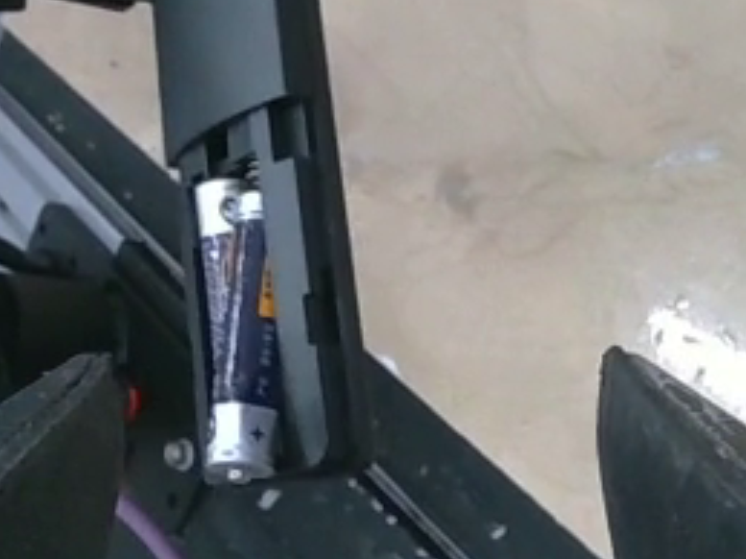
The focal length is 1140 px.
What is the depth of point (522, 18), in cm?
39.3
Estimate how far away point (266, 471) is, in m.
0.164
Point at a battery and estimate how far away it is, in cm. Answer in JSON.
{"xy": [231, 211], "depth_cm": 17.8}
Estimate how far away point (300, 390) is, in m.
0.162
